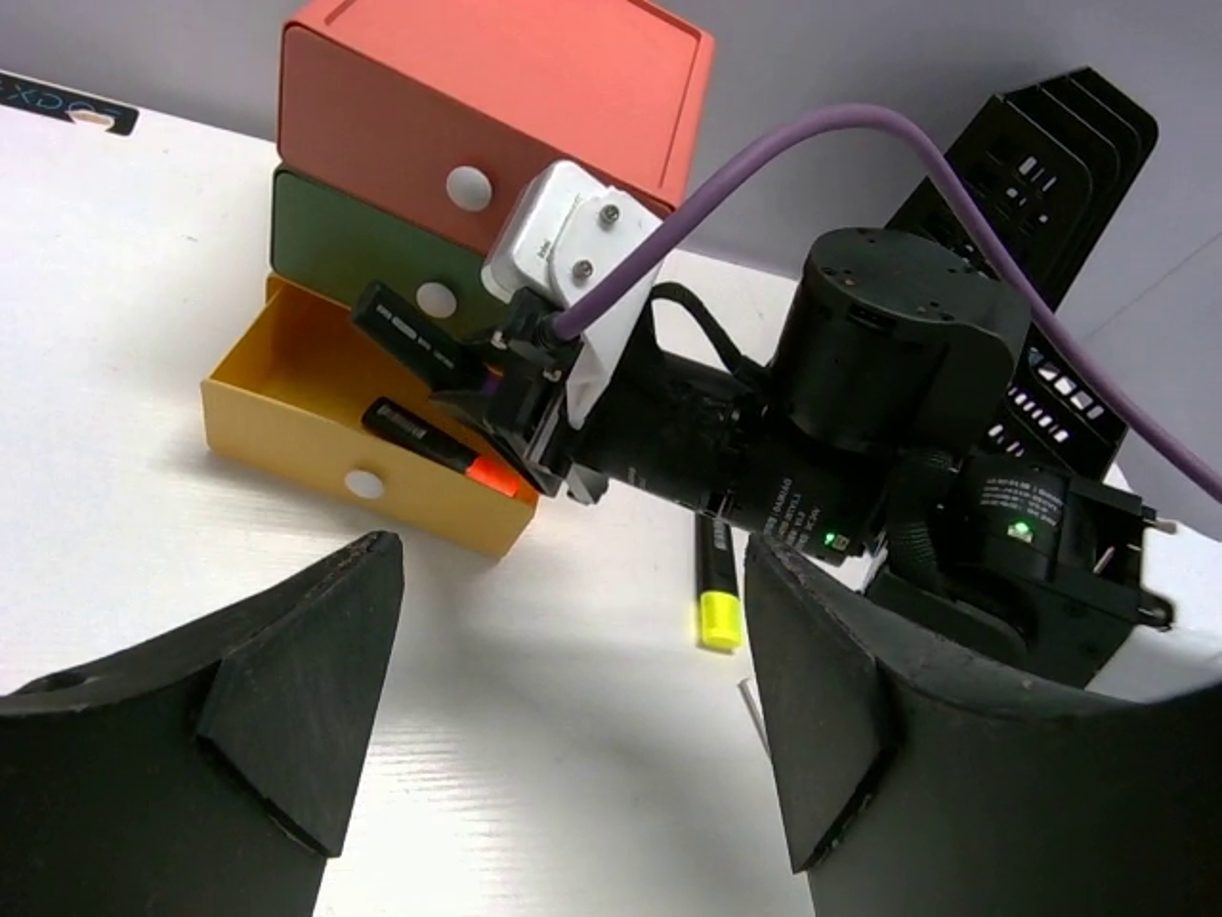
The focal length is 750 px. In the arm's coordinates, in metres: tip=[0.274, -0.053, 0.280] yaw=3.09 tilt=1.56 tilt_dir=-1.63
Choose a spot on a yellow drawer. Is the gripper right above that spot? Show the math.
Yellow drawer: at (298, 377)
Going straight down, the gripper lands at: (355, 837)
Error right in the picture ≈ -0.088 m
Error up in the picture ≈ 0.258 m
Picture right, in the arm's axes = (cos(yaw), sin(yaw)) = (cos(3.09), sin(3.09)) = (-0.999, 0.052)
Picture up, in the arm's axes = (-sin(yaw), cos(yaw)) = (-0.052, -0.999)
Move = error right * picture right + error up * picture up = -0.088 * (-0.999, 0.052) + 0.258 * (-0.052, -0.999) = (0.074, -0.262) m
New position = tip + move = (0.274, -0.053) + (0.074, -0.262) = (0.348, -0.315) m
Length of the move = sqrt(0.074^2 + (-0.262)^2) = 0.272 m
Lined up (within 0.02 m)? 0.272 >= 0.02, so no
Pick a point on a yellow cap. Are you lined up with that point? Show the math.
Yellow cap: at (718, 606)
Going straight down, the gripper lands at: (355, 837)
Error right in the picture ≈ 0.197 m
Error up in the picture ≈ 0.150 m
Picture right, in the arm's axes = (cos(yaw), sin(yaw)) = (cos(3.09), sin(3.09)) = (-0.999, 0.052)
Picture up, in the arm's axes = (-sin(yaw), cos(yaw)) = (-0.052, -0.999)
Move = error right * picture right + error up * picture up = 0.197 * (-0.999, 0.052) + 0.150 * (-0.052, -0.999) = (-0.205, -0.140) m
New position = tip + move = (0.274, -0.053) + (-0.205, -0.140) = (0.069, -0.193) m
Length of the move = sqrt((-0.205)^2 + (-0.140)^2) = 0.248 m
Lined up (within 0.02 m)? 0.248 >= 0.02, so no
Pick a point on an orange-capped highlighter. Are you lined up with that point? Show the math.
Orange-capped highlighter: at (388, 419)
Going straight down, the gripper lands at: (355, 837)
Error right in the picture ≈ -0.030 m, after correcting for the viewing angle (in raw pixels, the point is right of the landing spot)
Error up in the picture ≈ 0.233 m
Picture right, in the arm's axes = (cos(yaw), sin(yaw)) = (cos(3.09), sin(3.09)) = (-0.999, 0.052)
Picture up, in the arm's axes = (-sin(yaw), cos(yaw)) = (-0.052, -0.999)
Move = error right * picture right + error up * picture up = -0.030 * (-0.999, 0.052) + 0.233 * (-0.052, -0.999) = (0.018, -0.234) m
New position = tip + move = (0.274, -0.053) + (0.018, -0.234) = (0.292, -0.287) m
Length of the move = sqrt(0.018^2 + (-0.234)^2) = 0.235 m
Lined up (within 0.02 m)? 0.235 >= 0.02, so no
